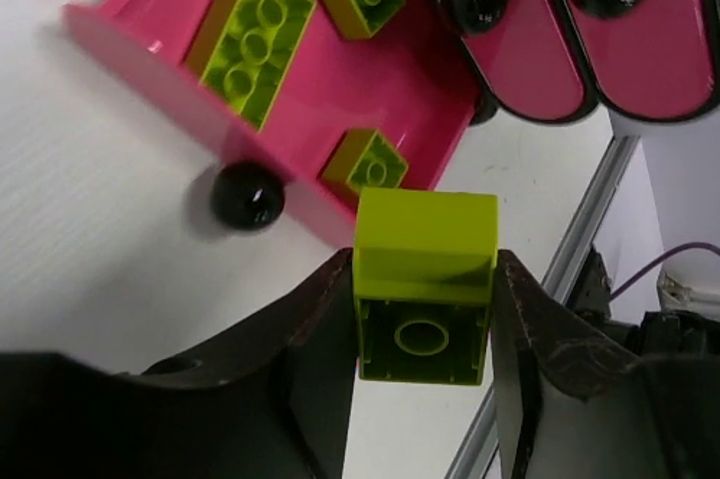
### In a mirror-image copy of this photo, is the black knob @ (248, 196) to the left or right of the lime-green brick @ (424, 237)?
right

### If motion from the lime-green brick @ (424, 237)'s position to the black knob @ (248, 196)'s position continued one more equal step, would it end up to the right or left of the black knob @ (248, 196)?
left

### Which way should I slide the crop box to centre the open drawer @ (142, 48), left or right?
left

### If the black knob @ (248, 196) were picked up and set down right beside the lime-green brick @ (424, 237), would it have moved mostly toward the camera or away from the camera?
toward the camera

